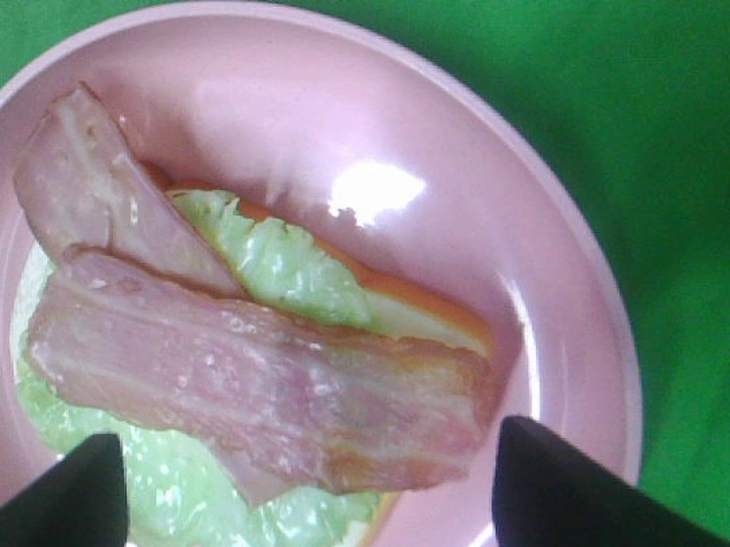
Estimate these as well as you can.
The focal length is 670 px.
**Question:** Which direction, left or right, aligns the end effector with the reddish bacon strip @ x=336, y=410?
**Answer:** I'm going with right.

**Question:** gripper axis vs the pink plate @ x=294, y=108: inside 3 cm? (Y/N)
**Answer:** N.

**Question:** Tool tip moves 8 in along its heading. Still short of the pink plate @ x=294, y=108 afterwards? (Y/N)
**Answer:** N.

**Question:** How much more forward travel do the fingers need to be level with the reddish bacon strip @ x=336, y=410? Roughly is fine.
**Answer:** Close to 0.05 m.

